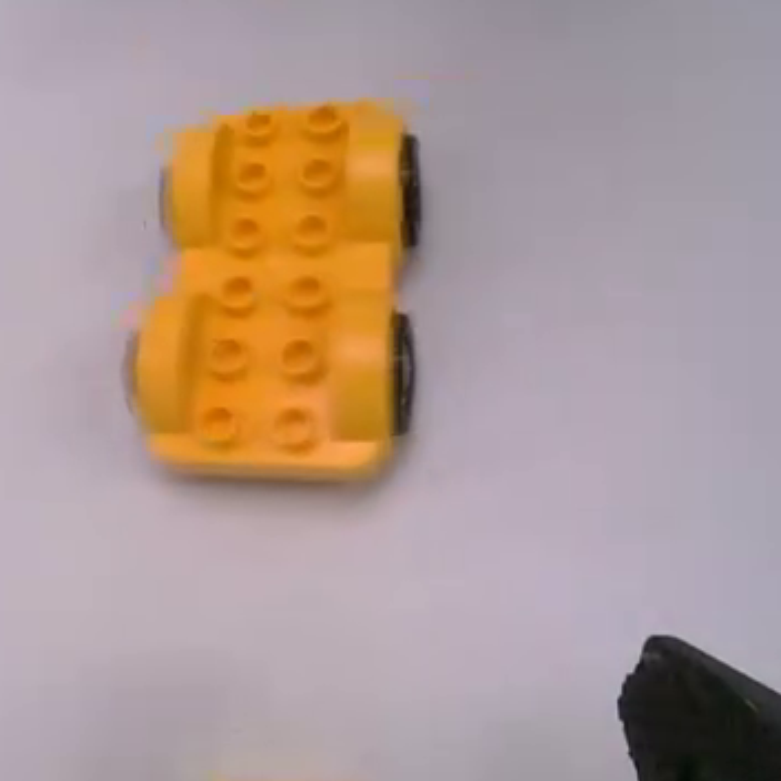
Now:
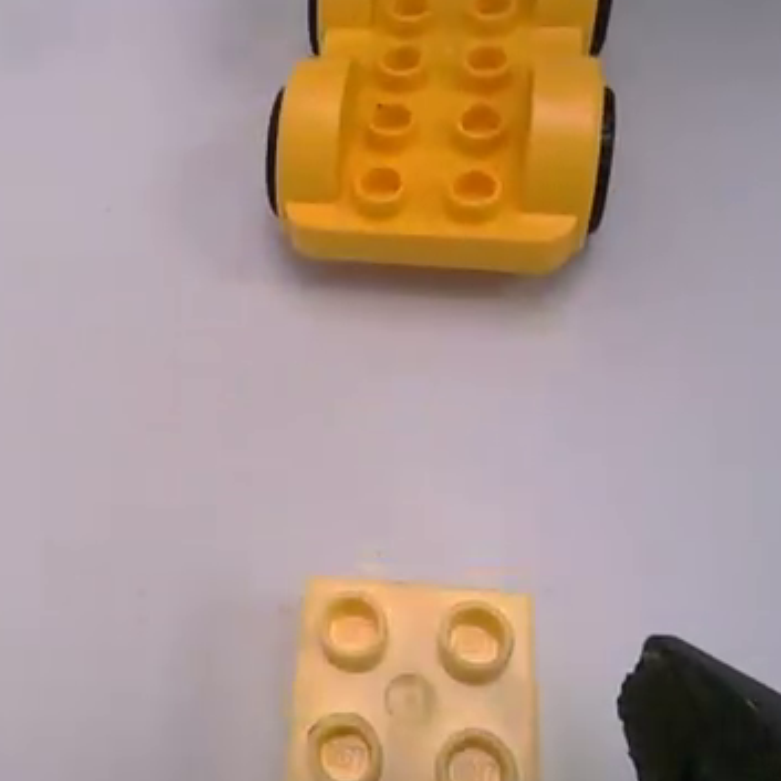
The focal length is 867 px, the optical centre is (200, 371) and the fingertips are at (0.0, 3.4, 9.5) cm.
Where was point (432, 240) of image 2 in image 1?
[267, 466]
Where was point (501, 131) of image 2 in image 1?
[315, 365]
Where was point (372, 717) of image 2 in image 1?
out of view
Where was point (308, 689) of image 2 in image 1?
out of view
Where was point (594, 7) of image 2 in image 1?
[398, 221]
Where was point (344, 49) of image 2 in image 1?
[189, 276]
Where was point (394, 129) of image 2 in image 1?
[229, 364]
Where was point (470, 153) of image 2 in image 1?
[295, 384]
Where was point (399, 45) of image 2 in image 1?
[234, 273]
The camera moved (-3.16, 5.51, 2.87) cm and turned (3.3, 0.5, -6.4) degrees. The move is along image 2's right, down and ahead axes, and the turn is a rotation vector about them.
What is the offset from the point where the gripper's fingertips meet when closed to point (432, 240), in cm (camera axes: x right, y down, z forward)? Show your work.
In image 1: (267, 466)
Lens distortion: small
With the camera's turn undone = (267, 466) rotated by (-3.3, -0.5, 6.4) degrees = (246, 523)
Shift in y = 523 - 240 = 283 px
Pixels from centre = 523 - 371 = 152 px
Depth = (focal length · move down - pixels from centre · move ahead) / shift = (867 · 5.51 - 152 · 2.87) / 283 = (4777.17 - 436.24) / 283 = 4340.93 / 283 = 15.3 cm
Right of the camera = (x - centre x) · depth / focal length = (432 - 200) · 15.3 / 867 = 4.1 cm
Down from the camera = (y - centre y) · depth / focal length = (240 - 371) · 15.3 / 867 = -2.3 cm
Offset = (right, down, depth) - fingertips = (4.1, -2.3, 15.3) - (0.0, 3.4, 9.5) = (4.1, -5.7, 5.8) cm
If I closed now, would that point be between the fingertips? no
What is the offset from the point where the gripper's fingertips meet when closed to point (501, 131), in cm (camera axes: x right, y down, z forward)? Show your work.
In image 1: (315, 365)
Lens distortion: small
With the camera's turn undone = (315, 365) rotated by (-3.3, -0.5, 6.4) degrees = (305, 427)
Shift in y = 427 - 131 = 296 px
Pixels from centre = 427 - 371 = 56 px
Depth = (focal length · move down - pixels from centre · move ahead) / shift = (867 · 5.51 - 56 · 2.87) / 296 = (4777.17 - 160.72) / 296 = 4616.45 / 296 = 15.6 cm
Right of the camera = (x - centre x) · depth / focal length = (501 - 200) · 15.6 / 867 = 5.4 cm
Down from the camera = (y - centre y) · depth / focal length = (131 - 371) · 15.6 / 867 = -4.3 cm
Offset = (right, down, depth) - fingertips = (5.4, -4.3, 15.6) - (0.0, 3.4, 9.5) = (5.4, -7.7, 6.1) cm
If I closed now, would that point be between the fingertips? no
